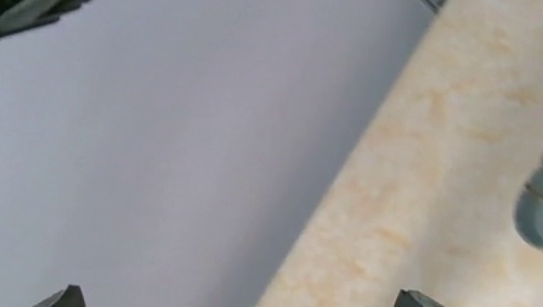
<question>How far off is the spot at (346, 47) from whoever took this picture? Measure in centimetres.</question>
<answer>84.2 cm.</answer>
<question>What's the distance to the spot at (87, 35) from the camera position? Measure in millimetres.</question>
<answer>689 mm.</answer>
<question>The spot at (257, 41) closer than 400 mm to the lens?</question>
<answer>No.</answer>
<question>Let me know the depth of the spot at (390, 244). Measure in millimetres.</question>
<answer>660 mm.</answer>
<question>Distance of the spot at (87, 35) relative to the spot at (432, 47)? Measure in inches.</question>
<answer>17.0 in.</answer>
